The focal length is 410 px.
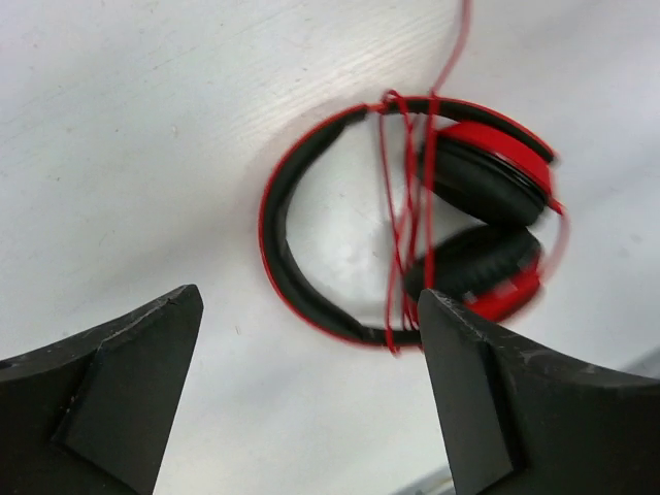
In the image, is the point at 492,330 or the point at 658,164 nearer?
the point at 492,330

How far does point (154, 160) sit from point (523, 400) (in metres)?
0.29

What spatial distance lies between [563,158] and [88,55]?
0.38 meters

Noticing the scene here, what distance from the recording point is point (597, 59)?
327mm

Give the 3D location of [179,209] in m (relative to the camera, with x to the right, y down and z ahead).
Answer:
(-0.107, -0.031, 0.303)

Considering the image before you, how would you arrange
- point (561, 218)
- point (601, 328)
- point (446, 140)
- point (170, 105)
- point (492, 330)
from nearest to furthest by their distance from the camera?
point (492, 330), point (446, 140), point (170, 105), point (561, 218), point (601, 328)

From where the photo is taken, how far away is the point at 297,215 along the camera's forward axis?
315mm

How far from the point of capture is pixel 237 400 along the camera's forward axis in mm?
332

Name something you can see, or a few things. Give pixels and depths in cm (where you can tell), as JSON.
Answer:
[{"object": "headphones", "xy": [484, 169], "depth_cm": 23.8}, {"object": "thin red cable", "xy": [396, 238]}]

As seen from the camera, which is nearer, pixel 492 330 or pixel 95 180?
pixel 492 330

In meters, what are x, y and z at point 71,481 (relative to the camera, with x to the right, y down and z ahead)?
(-0.050, 0.045, 0.079)

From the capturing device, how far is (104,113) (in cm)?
28.6

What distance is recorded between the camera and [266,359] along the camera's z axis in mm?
330

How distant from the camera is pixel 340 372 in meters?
0.34

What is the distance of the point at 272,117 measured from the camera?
0.988 ft

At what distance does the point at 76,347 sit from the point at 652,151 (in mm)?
440

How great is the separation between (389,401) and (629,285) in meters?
0.24

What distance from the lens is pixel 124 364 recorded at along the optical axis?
0.317 ft
